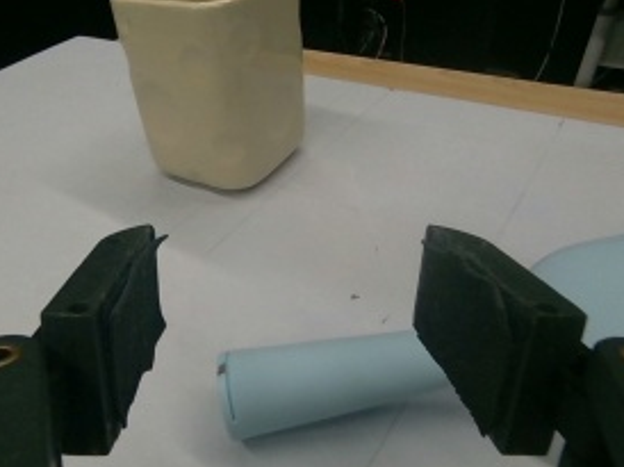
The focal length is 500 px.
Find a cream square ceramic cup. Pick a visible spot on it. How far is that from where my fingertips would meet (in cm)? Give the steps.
Where the fingertips would meet: pixel (288, 279), depth ≈ 11.2 cm
Cream square ceramic cup: pixel (208, 28), depth ≈ 22.4 cm
Ahead = object depth − fingertip depth = 22.4 − 11.2 = 11.2 cm
Right of the fingertips ≈ -2.8 cm
Down from the fingertips ≈ -10.7 cm
Total distance = √(ahead² + right² + down²) = √(11.2² + (-2.8)² + (-10.7)²) = 15.7 cm
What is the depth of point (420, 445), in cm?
16.6
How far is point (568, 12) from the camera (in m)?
1.25
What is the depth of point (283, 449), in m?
0.17
